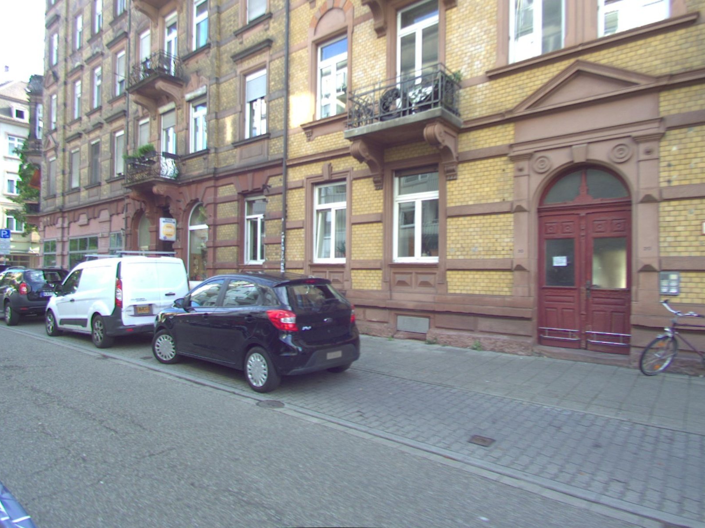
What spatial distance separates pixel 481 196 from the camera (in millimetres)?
8741

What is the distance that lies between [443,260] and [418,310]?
1.16 meters

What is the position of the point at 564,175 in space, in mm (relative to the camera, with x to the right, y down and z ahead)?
(3837, -1554, 8138)

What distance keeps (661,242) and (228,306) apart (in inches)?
263

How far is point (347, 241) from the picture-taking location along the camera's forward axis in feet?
35.2

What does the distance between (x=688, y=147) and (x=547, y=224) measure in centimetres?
228

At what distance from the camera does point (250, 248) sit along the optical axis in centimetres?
1394

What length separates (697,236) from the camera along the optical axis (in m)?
6.72

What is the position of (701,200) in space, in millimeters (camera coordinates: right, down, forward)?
(5153, -907, 6719)

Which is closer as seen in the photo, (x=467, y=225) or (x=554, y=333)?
(x=554, y=333)

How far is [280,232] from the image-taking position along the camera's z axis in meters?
12.3

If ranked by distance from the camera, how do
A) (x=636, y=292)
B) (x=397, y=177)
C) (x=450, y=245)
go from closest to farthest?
(x=636, y=292) < (x=450, y=245) < (x=397, y=177)

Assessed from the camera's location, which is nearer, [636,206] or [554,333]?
[636,206]

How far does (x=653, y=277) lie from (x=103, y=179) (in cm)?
2043

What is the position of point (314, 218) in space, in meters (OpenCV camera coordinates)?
(-1.02, -1.20, 11.67)

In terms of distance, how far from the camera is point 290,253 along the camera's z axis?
39.3 feet

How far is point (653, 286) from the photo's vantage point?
703 cm

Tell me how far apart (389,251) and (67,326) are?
24.3 ft

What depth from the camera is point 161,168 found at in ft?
53.4

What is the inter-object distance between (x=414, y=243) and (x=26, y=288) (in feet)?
35.5

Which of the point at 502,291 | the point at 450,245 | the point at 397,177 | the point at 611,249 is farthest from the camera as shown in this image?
the point at 397,177

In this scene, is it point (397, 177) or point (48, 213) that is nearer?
point (397, 177)

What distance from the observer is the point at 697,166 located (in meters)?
6.75
